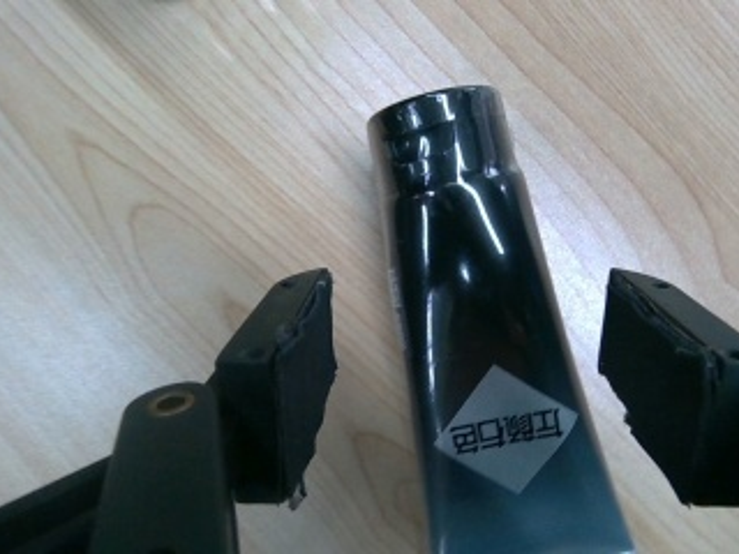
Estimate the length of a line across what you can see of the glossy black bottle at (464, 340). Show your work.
Physical span ≈ 4.2 cm
Opposite edges: (407, 357), (558, 313)
Span in the image = √((558 - 407)² + (357 - 313)²) = 157 px
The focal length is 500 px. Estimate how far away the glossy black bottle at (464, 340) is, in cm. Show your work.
Depth = focal length · physical span / span in the image = 500 · 4.2 / 157 = 13.4 cm
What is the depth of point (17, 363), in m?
0.154
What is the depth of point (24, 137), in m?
0.158
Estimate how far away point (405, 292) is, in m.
0.135
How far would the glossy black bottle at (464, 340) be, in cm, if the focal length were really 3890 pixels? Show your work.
Depth = focal length · physical span / span in the image = 3890 · 4.2 / 157 = 104.1 cm
